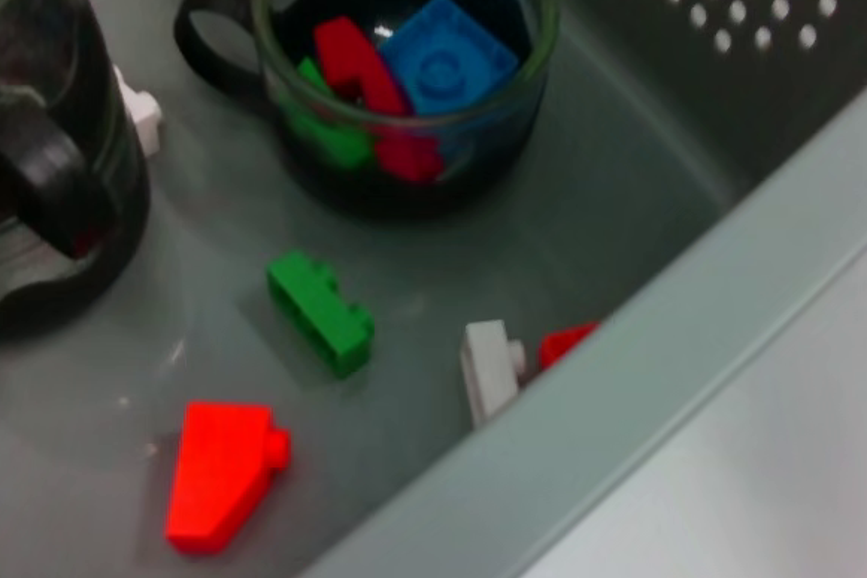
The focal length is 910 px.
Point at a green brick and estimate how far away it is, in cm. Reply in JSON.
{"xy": [321, 309], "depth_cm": 21.3}
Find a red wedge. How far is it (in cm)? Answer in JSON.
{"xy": [221, 474], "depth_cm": 19.4}
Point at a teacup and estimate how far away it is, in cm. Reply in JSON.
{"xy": [400, 96], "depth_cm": 22.5}
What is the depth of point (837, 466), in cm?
24.1
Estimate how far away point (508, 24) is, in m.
0.24
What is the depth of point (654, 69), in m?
0.26
